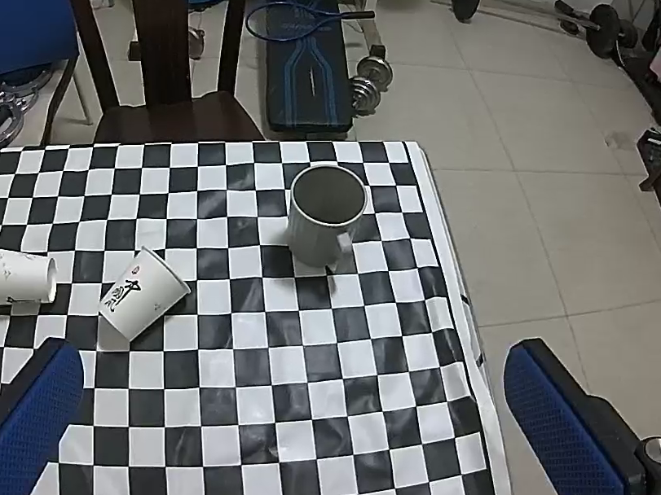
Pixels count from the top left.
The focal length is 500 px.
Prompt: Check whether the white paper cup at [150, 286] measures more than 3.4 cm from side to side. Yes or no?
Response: Yes

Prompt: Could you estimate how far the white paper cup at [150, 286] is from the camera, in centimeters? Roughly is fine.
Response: That's 50 cm.

